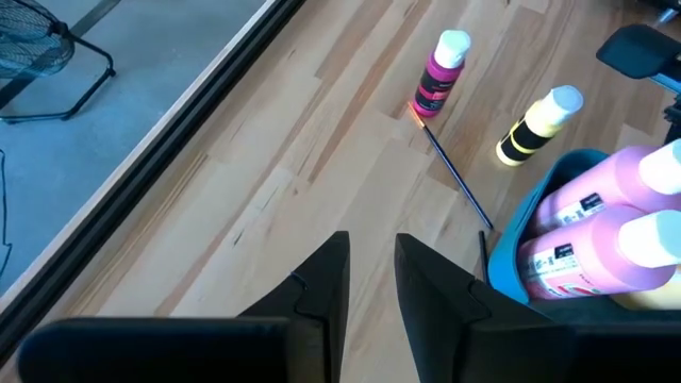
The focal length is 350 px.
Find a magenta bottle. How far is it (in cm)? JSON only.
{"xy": [448, 57], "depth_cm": 30.3}
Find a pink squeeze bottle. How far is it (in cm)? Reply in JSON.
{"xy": [611, 254], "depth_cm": 19.4}
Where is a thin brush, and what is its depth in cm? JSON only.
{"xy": [415, 115], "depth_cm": 38.5}
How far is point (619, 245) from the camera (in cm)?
19.2
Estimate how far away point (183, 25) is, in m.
1.520
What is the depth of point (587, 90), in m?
0.405
